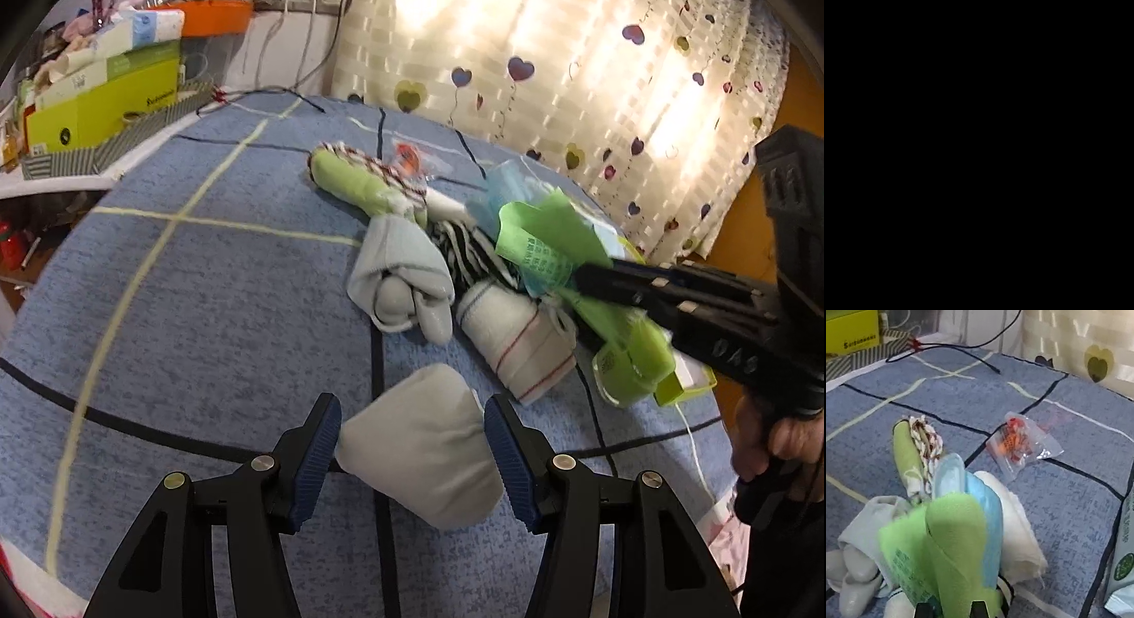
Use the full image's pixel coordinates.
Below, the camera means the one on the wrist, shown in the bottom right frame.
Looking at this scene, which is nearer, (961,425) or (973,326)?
(961,425)

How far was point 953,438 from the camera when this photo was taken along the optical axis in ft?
1.166

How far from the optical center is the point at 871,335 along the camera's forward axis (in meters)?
0.625

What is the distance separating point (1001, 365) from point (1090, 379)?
0.177 m

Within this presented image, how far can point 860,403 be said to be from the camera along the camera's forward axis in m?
0.411

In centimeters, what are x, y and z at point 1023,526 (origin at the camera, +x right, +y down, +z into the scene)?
(3.4, 4.7, 23.3)

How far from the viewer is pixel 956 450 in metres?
0.339

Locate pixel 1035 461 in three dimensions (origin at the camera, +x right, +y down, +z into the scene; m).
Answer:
(0.060, -0.004, 0.332)

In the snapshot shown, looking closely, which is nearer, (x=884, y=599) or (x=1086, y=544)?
(x=884, y=599)

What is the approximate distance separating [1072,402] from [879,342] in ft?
1.479

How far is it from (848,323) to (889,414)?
1.026ft

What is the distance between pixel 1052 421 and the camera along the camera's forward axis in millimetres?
419

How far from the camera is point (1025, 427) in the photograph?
0.334 m

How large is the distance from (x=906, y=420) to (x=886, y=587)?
6.88 inches

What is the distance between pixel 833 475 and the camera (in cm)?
29.0

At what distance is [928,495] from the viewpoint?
231 millimetres

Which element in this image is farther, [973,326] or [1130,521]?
[973,326]
